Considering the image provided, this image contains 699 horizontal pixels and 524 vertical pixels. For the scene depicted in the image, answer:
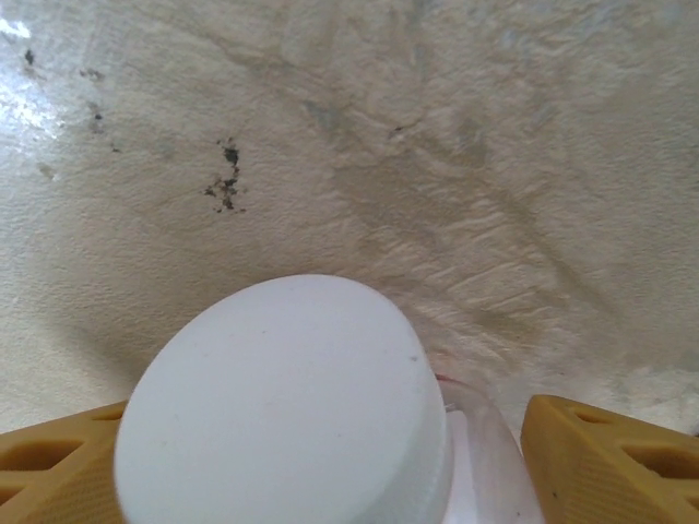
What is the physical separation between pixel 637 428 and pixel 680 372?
0.031m

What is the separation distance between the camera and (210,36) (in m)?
0.047

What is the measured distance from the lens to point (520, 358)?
8.9 centimetres

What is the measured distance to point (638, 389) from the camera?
99 millimetres

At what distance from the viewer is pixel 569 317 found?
0.081 meters

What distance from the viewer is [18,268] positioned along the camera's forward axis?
6.7 centimetres

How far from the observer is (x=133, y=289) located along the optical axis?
71mm

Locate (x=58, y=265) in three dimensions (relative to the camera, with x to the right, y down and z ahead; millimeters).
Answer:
(-46, 1, 68)

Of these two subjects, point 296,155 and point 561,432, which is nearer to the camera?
point 296,155

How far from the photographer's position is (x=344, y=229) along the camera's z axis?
0.065m

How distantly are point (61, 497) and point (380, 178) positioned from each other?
0.062m

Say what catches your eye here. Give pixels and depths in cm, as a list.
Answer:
- white cap (284, 404): 5.8 cm

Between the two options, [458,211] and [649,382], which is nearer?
[458,211]

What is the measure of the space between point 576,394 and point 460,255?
0.181 ft

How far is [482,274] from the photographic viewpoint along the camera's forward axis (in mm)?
73

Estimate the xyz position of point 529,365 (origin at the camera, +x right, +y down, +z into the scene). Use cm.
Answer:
(3.8, 2.2, 9.0)
